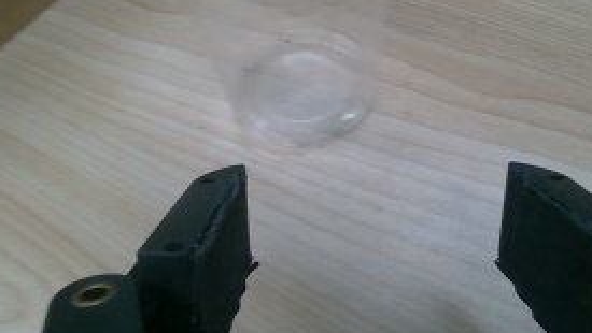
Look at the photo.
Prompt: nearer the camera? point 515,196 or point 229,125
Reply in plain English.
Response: Point 515,196 and point 229,125 differ in depth, and the closer of them is point 515,196.

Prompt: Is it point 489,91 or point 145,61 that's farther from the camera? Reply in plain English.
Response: Between point 489,91 and point 145,61, the one lying at greater depth is point 145,61.

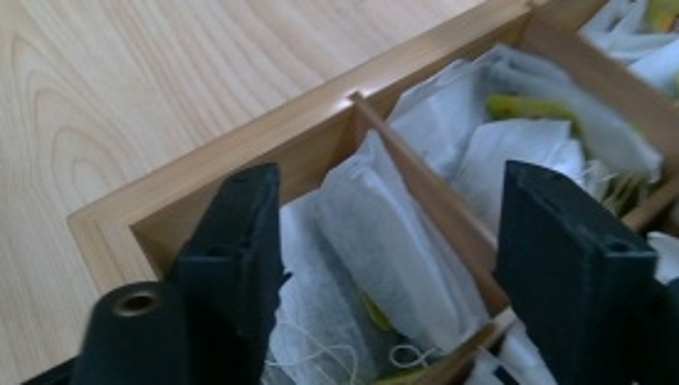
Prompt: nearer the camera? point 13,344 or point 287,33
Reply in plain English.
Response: Point 13,344 and point 287,33 differ in depth, and the closer of them is point 13,344.

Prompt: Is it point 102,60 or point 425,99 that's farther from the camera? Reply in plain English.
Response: Between point 102,60 and point 425,99, the one lying at greater depth is point 102,60.

